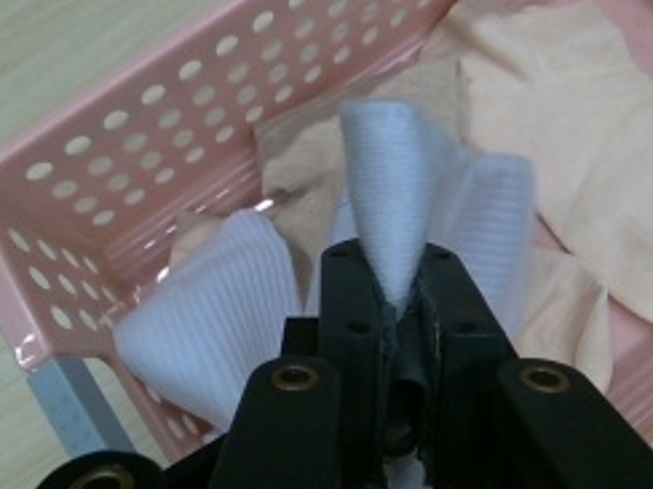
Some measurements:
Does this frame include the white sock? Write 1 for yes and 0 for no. 1
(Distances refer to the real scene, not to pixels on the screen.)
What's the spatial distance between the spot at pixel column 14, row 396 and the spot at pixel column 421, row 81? 0.217 m
